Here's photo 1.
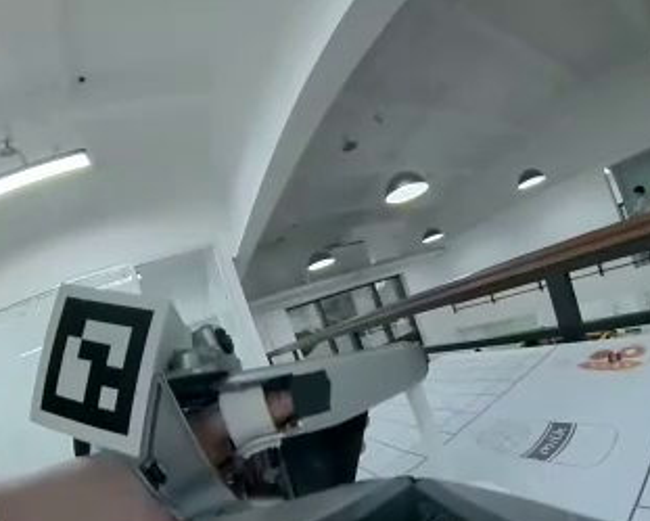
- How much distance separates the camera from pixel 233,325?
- Roughly 3.54 meters
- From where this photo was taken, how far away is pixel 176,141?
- Roughly 3.47 meters
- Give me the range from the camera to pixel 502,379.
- Roughly 0.55 meters
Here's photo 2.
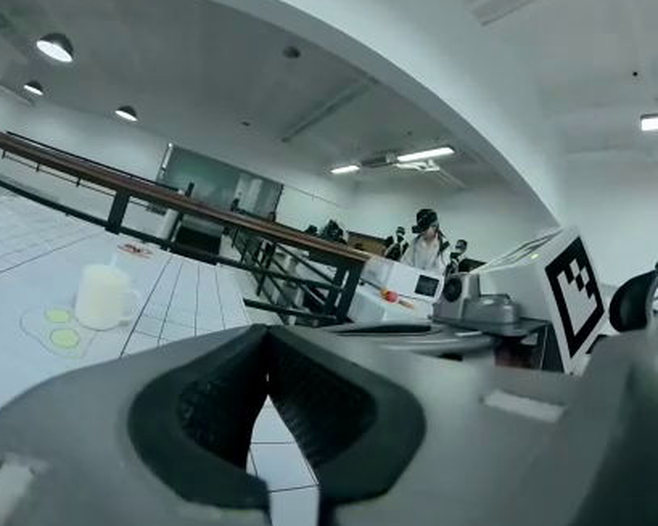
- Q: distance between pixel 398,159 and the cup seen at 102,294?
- Roughly 4.80 meters
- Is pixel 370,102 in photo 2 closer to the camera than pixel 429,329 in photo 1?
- Yep
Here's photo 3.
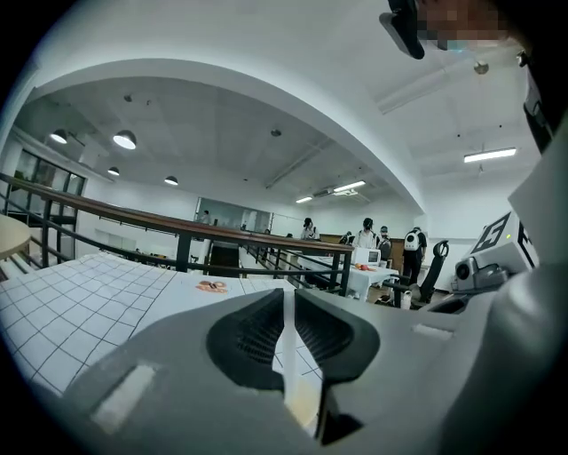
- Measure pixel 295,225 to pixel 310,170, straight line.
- Roughly 2.29 meters
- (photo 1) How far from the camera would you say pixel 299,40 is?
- Roughly 1.51 meters
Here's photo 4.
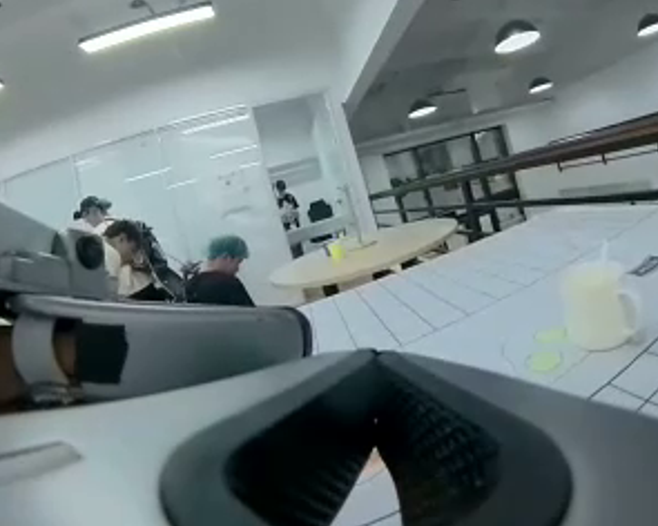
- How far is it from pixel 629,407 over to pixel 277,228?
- Roughly 3.60 meters
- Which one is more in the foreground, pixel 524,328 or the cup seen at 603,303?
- The cup seen at 603,303
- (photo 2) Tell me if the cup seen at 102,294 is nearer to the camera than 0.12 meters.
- Nope
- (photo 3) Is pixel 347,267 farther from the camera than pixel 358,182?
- Nope
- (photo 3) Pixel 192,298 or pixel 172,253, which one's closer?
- Pixel 192,298
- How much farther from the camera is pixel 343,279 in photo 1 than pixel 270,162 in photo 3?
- 1.53 meters
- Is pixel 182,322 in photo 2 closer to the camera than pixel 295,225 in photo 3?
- Yep
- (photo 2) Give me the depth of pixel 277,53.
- Roughly 2.75 meters
